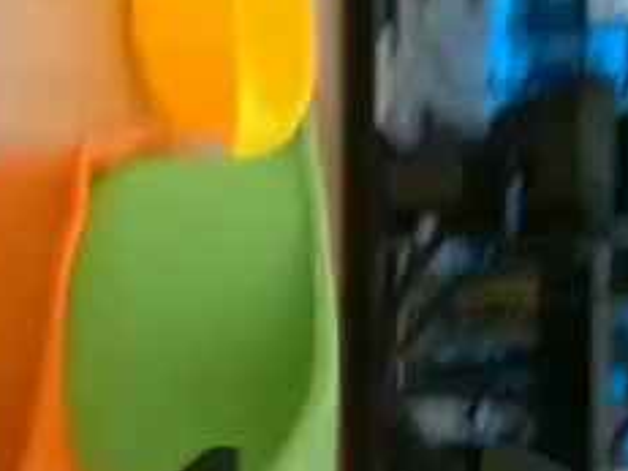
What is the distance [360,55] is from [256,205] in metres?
0.371

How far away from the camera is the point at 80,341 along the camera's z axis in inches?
5.78

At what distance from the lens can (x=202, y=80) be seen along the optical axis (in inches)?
10.55

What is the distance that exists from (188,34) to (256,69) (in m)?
0.037

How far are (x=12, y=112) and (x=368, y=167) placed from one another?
1.017ft

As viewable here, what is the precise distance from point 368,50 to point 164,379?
0.394m

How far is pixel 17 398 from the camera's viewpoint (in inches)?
5.93

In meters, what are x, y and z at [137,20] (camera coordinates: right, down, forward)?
(-0.054, -0.064, 0.273)

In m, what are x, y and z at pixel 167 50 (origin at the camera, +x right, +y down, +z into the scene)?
(-0.044, -0.055, 0.270)

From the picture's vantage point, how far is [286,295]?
0.143m

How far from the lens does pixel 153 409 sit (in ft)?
0.461

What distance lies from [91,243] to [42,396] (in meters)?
0.028

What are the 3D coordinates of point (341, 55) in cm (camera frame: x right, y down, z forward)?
(1.4, -9.9, 51.3)

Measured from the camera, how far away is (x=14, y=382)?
0.494 feet

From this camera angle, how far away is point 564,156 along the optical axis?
47.9cm

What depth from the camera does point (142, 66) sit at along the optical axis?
11.02 inches

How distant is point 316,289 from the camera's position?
0.144 metres
